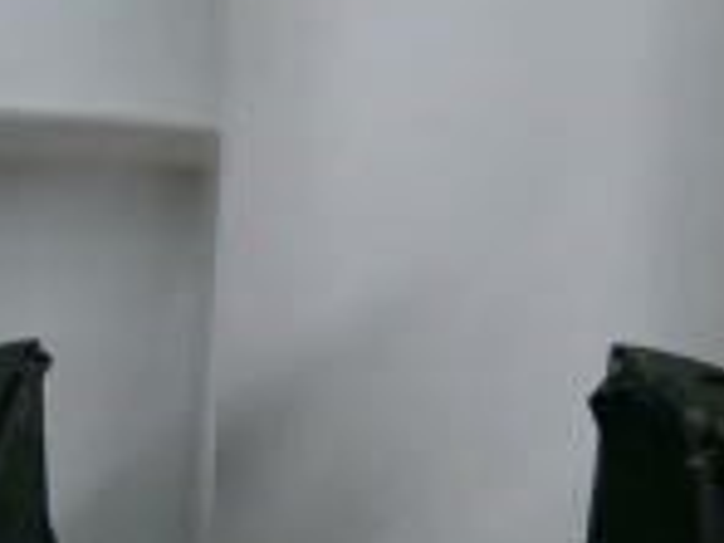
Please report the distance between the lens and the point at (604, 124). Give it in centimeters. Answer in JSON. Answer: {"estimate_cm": 15.8}
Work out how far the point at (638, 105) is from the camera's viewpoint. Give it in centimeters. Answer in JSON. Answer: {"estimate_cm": 15.8}
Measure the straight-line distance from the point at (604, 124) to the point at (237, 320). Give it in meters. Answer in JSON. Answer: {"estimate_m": 0.059}
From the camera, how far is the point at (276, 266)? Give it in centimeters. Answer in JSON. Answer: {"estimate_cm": 14.9}
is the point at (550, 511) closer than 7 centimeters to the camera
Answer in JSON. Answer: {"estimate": false}
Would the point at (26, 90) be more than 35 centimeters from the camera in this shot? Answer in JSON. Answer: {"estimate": false}
